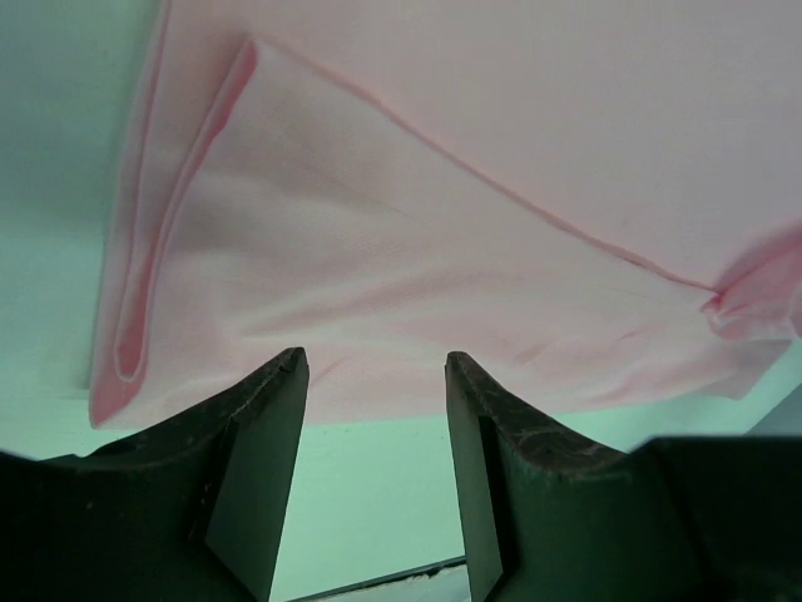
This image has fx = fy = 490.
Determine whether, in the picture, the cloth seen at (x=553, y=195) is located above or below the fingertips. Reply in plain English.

In the picture, the cloth seen at (x=553, y=195) is above the fingertips.

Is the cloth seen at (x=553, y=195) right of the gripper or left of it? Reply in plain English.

Relative to my fingers, the cloth is on my right.

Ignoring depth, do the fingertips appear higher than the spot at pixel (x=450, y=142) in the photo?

No.

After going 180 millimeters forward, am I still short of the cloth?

No

